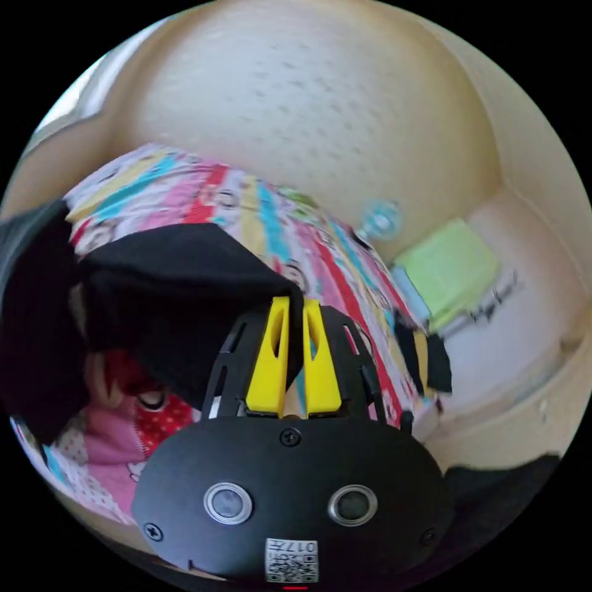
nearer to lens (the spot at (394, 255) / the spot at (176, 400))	spot at (176, 400)
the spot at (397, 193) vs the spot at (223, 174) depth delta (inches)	19.2
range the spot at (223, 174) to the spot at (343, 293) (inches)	38.3
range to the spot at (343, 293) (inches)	29.0
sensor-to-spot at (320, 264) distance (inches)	30.5
